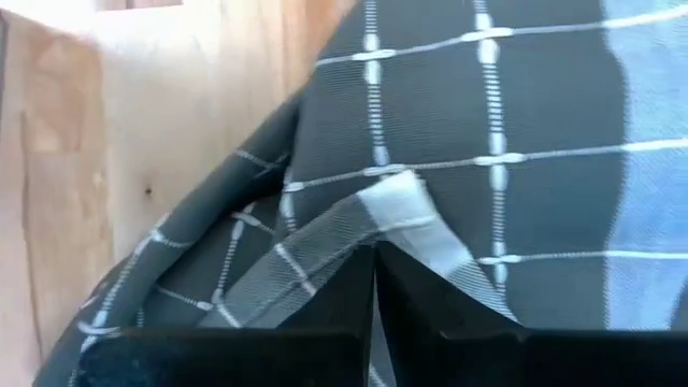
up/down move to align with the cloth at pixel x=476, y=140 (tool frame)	up by 36 millimetres
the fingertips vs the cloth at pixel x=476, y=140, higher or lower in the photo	lower
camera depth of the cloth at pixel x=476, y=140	105 millimetres
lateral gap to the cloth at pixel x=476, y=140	right by 29 millimetres
